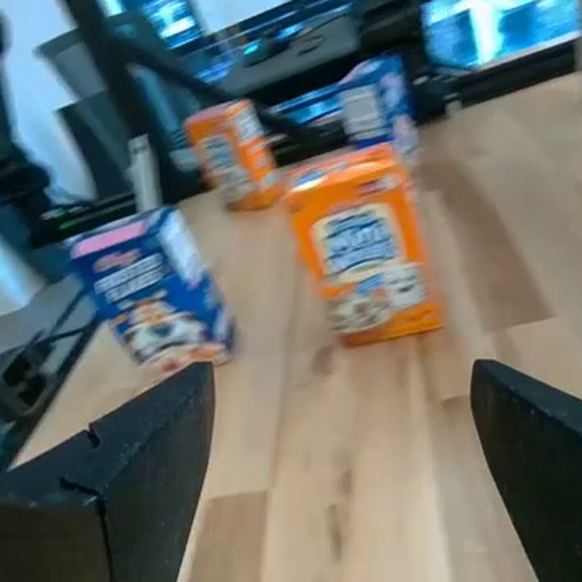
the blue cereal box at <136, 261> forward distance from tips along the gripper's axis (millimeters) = 250
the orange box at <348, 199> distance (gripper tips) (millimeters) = 212
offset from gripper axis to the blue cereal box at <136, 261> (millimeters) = 124 to the left / 52 down
